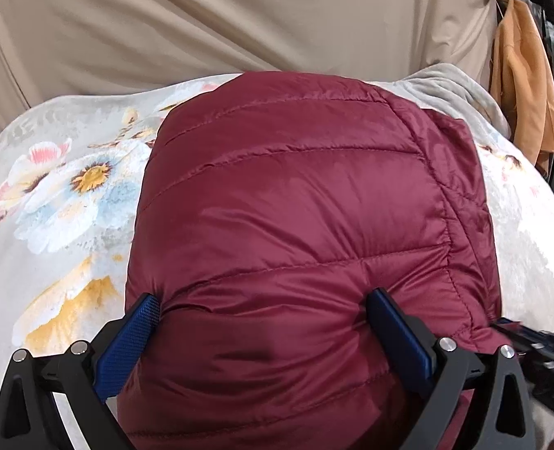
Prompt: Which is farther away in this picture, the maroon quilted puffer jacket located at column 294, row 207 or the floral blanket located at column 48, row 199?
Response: The floral blanket is further.

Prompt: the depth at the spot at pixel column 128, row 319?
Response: I'd say 7.5 centimetres.

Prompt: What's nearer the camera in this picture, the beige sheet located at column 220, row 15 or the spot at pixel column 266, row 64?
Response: That would be the beige sheet located at column 220, row 15.

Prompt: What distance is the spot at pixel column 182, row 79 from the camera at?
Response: The depth is 44.7 centimetres.

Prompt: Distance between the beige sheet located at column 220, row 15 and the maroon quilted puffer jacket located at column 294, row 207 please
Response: Looks like 47.0 centimetres.

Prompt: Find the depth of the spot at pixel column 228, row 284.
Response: Estimated at 8.9 centimetres.

